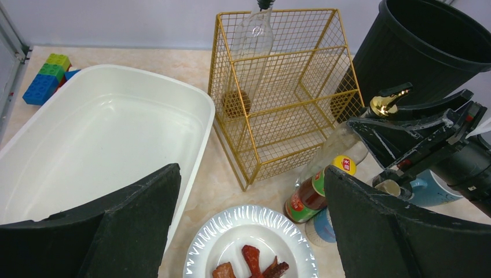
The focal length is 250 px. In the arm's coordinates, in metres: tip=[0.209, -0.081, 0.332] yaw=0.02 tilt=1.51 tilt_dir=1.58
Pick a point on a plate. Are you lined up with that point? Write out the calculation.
Plate: pixel (248, 224)
Spot straight below the gripper: (211, 263)
Gap right in the image ~ 0.056 m
Gap up in the image ~ 0.063 m
Image right, in the arm's axes = (cos(yaw), sin(yaw)) = (cos(0.02), sin(0.02)) = (1.000, 0.020)
Image up, in the arm's axes = (-sin(yaw), cos(yaw)) = (-0.020, 1.000)
Move = gap right * image right + gap up * image up = 0.056 * (1.000, 0.020) + 0.063 * (-0.020, 1.000) = (0.055, 0.064) m
New position = tip + move = (0.209, -0.081) + (0.055, 0.064) = (0.264, -0.017) m
Distance to move = sqrt(0.055**2 + 0.064**2) = 0.084 m
Lined up (within 0.02 m)? 0.084 >= 0.02, so no
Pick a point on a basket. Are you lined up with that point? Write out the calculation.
Basket: pixel (273, 130)
Spot straight below the gripper: (211, 263)
Gap right in the image ~ 0.121 m
Gap up in the image ~ 0.298 m
Image right, in the arm's axes = (cos(yaw), sin(yaw)) = (cos(0.02), sin(0.02)) = (1.000, 0.020)
Image up, in the arm's axes = (-sin(yaw), cos(yaw)) = (-0.020, 1.000)
Move = gap right * image right + gap up * image up = 0.121 * (1.000, 0.020) + 0.298 * (-0.020, 1.000) = (0.115, 0.300) m
New position = tip + move = (0.209, -0.081) + (0.115, 0.300) = (0.324, 0.219) m
Distance to move = sqrt(0.115**2 + 0.300**2) = 0.321 m
Lined up (within 0.02 m)? 0.321 >= 0.02, so no
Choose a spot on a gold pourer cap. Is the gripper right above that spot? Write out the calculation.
Gold pourer cap: pixel (383, 103)
Spot straight below the gripper: (211, 263)
Gap right in the image ~ 0.177 m
Gap up in the image ~ 0.143 m
Image right, in the arm's axes = (cos(yaw), sin(yaw)) = (cos(0.02), sin(0.02)) = (1.000, 0.020)
Image up, in the arm's axes = (-sin(yaw), cos(yaw)) = (-0.020, 1.000)
Move = gap right * image right + gap up * image up = 0.177 * (1.000, 0.020) + 0.143 * (-0.020, 1.000) = (0.174, 0.147) m
New position = tip + move = (0.209, -0.081) + (0.174, 0.147) = (0.383, 0.066) m
Distance to move = sqrt(0.174**2 + 0.147**2) = 0.228 m
Lined up (within 0.02 m)? 0.228 >= 0.02, so no
